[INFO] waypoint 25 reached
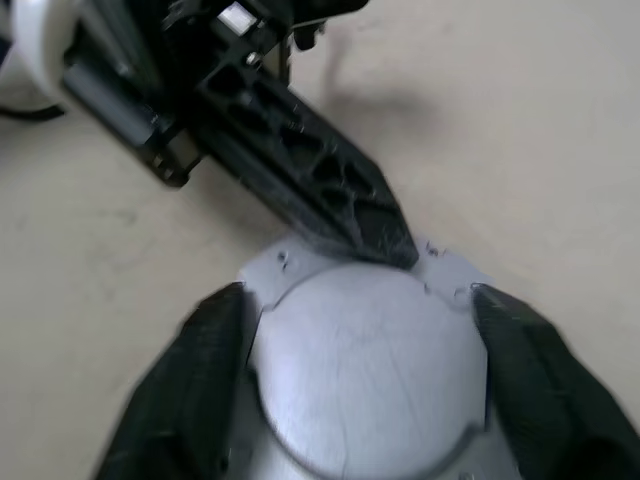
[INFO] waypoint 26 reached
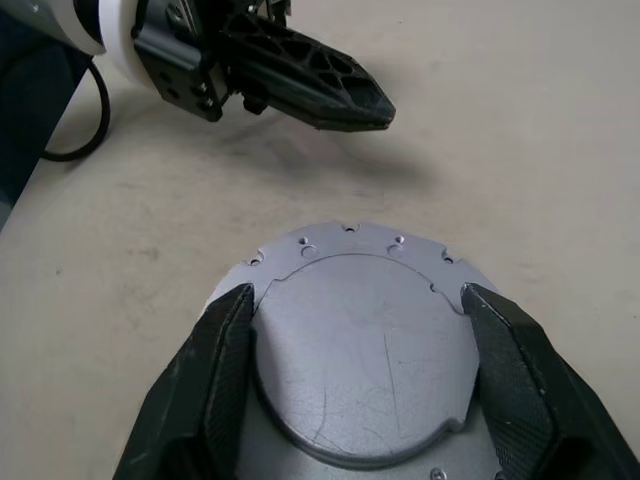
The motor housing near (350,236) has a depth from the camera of 5 inches.
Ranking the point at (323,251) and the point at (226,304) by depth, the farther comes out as the point at (323,251).
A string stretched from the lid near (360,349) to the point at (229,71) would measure 5 inches.
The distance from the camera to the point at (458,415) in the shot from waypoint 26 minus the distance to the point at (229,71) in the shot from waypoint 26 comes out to -3 inches.
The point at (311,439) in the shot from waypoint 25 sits 3 inches from the camera.
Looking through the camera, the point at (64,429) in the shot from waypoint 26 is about 4 inches away.
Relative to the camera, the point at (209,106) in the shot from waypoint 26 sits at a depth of 6 inches.
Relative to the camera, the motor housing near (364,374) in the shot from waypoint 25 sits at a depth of 3 inches.
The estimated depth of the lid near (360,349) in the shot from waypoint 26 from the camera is 4 inches.
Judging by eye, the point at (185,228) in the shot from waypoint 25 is 6 inches from the camera.
